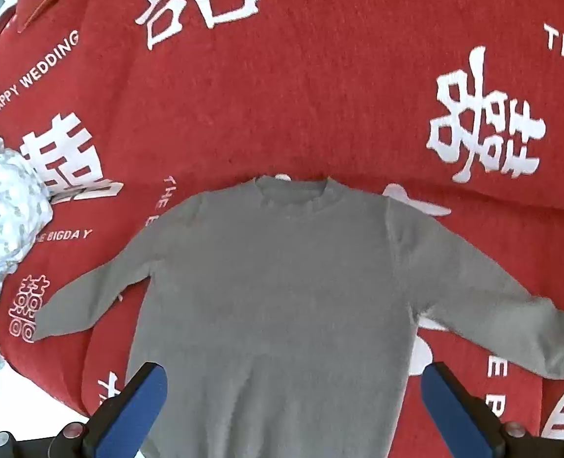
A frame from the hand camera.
### Estimate depth: the red throw at 349,92.
0.359 m

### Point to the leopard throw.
not found

### Find the real distance, not the image one, between the spot at 434,65 and the spot at 362,202.
0.238 m

